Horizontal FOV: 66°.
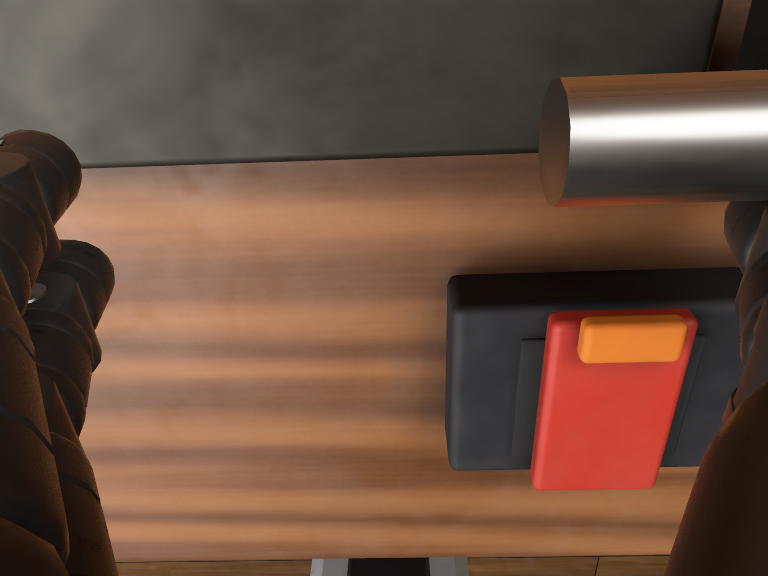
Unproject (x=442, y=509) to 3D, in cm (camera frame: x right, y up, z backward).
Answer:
(3.6, -13.8, -36.9)

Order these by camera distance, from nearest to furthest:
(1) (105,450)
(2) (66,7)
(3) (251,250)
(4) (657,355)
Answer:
(2) (66,7) → (4) (657,355) → (3) (251,250) → (1) (105,450)

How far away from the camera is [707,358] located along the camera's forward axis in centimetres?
26.6

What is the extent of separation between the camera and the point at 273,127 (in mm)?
222

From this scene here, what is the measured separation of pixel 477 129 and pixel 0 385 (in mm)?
186

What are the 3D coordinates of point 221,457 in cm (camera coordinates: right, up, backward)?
(-9.6, -10.0, -34.9)

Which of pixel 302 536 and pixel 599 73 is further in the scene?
pixel 302 536

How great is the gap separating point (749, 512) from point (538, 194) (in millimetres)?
215

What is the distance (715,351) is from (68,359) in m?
0.255

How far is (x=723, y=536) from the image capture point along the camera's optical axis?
6.1cm

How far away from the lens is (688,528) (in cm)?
6.8

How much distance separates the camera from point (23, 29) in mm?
206

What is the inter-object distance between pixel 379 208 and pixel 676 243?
0.139 meters

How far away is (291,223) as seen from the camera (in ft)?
0.898

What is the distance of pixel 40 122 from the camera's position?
22.2 centimetres

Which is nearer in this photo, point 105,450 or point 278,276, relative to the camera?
point 278,276

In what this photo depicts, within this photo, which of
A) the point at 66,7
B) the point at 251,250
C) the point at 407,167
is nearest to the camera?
the point at 66,7

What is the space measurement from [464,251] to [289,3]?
0.132 meters

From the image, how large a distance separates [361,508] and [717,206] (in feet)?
0.853

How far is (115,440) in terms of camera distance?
1.128 ft

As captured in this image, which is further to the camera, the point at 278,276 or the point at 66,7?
the point at 278,276

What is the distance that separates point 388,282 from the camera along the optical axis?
28.9cm

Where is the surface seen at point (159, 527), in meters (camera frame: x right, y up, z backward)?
(-0.144, -0.154, -0.382)
